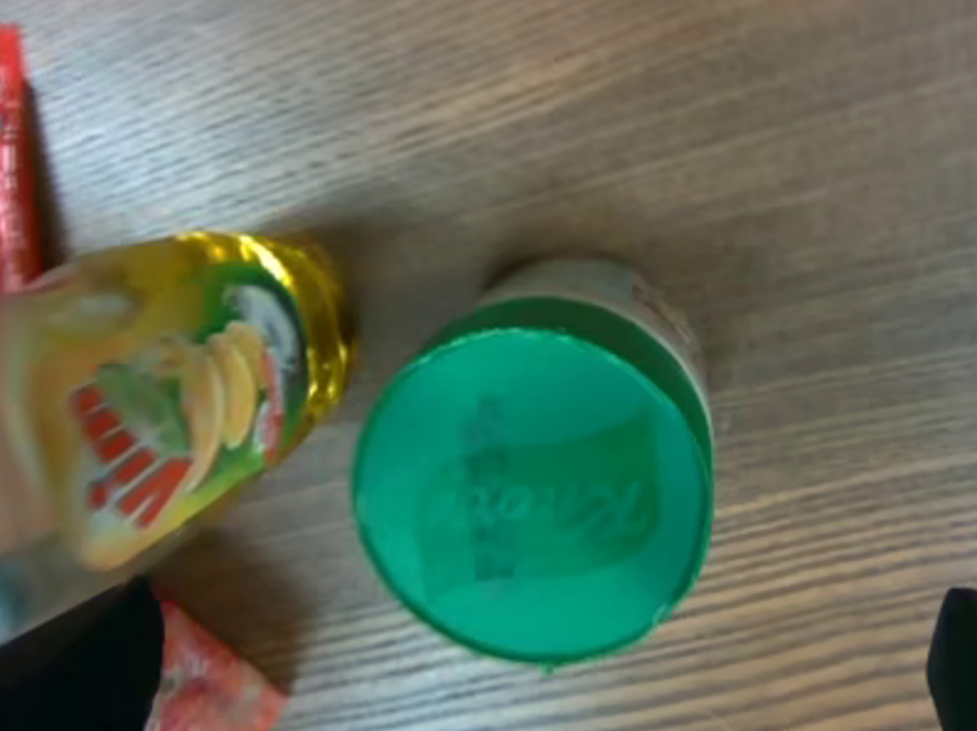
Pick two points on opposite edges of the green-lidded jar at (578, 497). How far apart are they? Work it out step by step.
True span ≈ 5.8 cm
Endpoints: (428, 347), (680, 599)
Apparent span = √((680 − 428)² + (599 − 347)²) = 356 px
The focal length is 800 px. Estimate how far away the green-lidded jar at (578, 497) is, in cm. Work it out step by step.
Distance from the camera = focal length × true span ÷ apparent span = 800 × 5.8 ÷ 356 = 13.0 cm
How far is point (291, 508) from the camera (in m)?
0.245
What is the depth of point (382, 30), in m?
0.208
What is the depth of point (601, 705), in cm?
24.4
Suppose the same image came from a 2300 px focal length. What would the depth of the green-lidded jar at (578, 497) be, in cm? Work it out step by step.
Distance from the camera = focal length × true span ÷ apparent span = 2300 × 5.8 ÷ 356 = 37.5 cm
